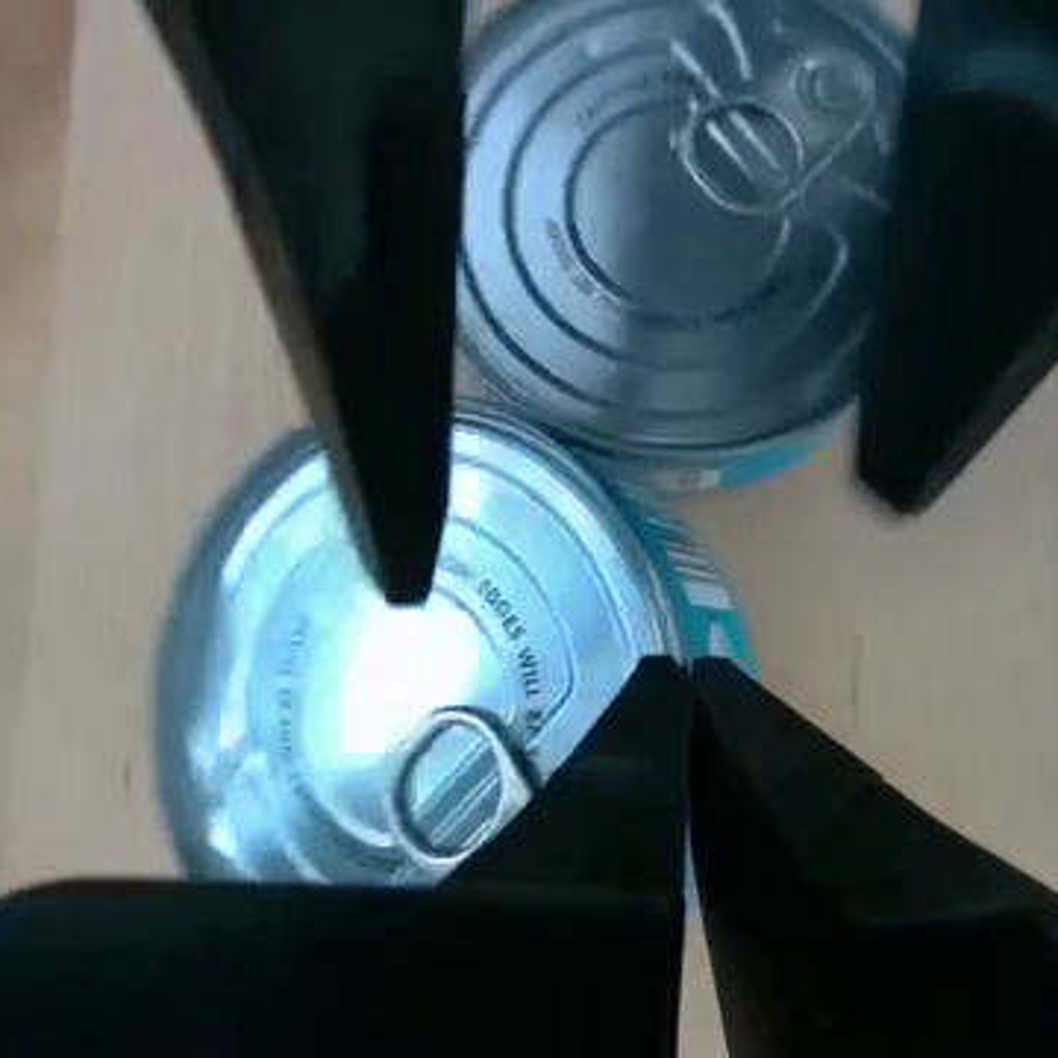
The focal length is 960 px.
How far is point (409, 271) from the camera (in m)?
0.072
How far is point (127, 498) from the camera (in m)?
0.176
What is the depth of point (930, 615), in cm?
16.7
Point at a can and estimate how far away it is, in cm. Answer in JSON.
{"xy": [368, 721], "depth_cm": 11.8}
